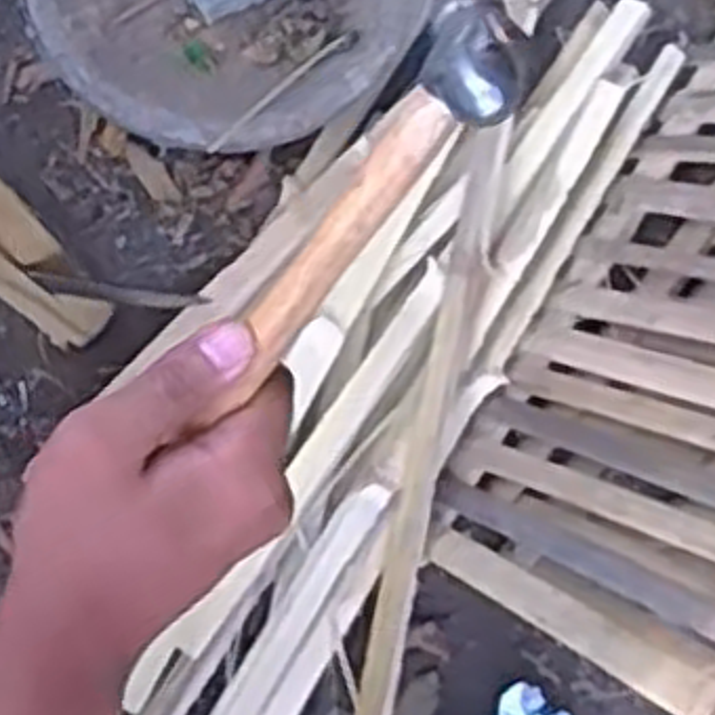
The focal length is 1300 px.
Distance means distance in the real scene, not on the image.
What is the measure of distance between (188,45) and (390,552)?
0.345 metres

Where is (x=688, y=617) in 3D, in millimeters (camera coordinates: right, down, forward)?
(156, 122, 678)

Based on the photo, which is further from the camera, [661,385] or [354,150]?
[354,150]

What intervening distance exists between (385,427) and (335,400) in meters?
0.034

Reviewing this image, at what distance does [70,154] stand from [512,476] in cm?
34.8

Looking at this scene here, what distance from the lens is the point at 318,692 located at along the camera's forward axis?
2.635ft

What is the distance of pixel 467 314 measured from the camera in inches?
32.75

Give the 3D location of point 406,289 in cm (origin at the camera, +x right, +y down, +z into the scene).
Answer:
(3.0, -4.4, 83.7)

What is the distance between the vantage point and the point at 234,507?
0.434 meters

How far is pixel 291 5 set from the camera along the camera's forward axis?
0.850 metres

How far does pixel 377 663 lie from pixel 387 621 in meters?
0.023

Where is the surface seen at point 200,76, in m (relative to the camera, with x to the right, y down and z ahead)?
(-0.102, -0.183, 0.834)

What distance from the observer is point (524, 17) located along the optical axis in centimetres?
88.1

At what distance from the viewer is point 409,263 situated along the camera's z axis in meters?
0.842

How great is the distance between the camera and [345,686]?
30.91 inches

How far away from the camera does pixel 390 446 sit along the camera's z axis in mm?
806

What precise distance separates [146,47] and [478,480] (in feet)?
1.128

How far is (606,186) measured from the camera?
2.879 ft

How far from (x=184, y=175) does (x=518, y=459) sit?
279 millimetres
